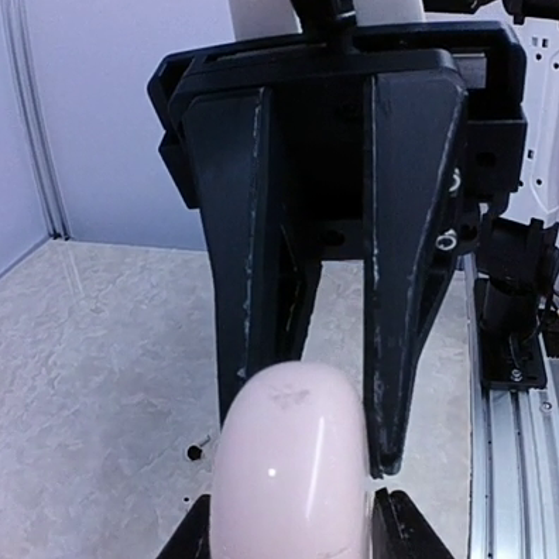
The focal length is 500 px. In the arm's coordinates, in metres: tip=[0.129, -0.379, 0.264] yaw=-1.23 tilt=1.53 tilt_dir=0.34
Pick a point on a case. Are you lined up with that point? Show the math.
Case: at (291, 491)
Going straight down, the gripper lands at: (301, 513)
Error right in the picture ~ 0.000 m
Error up in the picture ~ -0.017 m (measured parallel to the ground, though from here the point appears above the landing spot)
Picture right, in the arm's axes = (cos(yaw), sin(yaw)) = (cos(-1.23), sin(-1.23)) = (0.334, -0.942)
Picture up, in the arm's axes = (-sin(yaw), cos(yaw)) = (0.942, 0.334)
Move = error right * picture right + error up * picture up = 0.000 * (0.334, -0.942) + (-0.017) * (0.942, 0.334) = (-0.016, -0.006) m
Goal = tip + move = (0.129, -0.379) + (-0.016, -0.006) = (0.113, -0.385) m
Length of the move = sqrt((-0.016)**2 + (-0.006)**2) = 0.017 m
Lined up (within 0.02 m)? 0.017 < 0.02, so yes
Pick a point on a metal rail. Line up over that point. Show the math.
Metal rail: at (534, 491)
Going straight down, the gripper lands at: (301, 513)
Error right in the picture ~ 0.179 m
Error up in the picture ~ 0.158 m
Picture right, in the arm's axes = (cos(yaw), sin(yaw)) = (cos(-1.23), sin(-1.23)) = (0.334, -0.942)
Picture up, in the arm's axes = (-sin(yaw), cos(yaw)) = (0.942, 0.334)
Move = error right * picture right + error up * picture up = 0.179 * (0.334, -0.942) + 0.158 * (0.942, 0.334) = (0.209, -0.116) m
Goal = tip + move = (0.129, -0.379) + (0.209, -0.116) = (0.338, -0.495) m
Length of the move = sqrt(0.209**2 + (-0.116)**2) = 0.239 m
Lined up to begin with (within 0.02 m)? 0.239 >= 0.02, so no
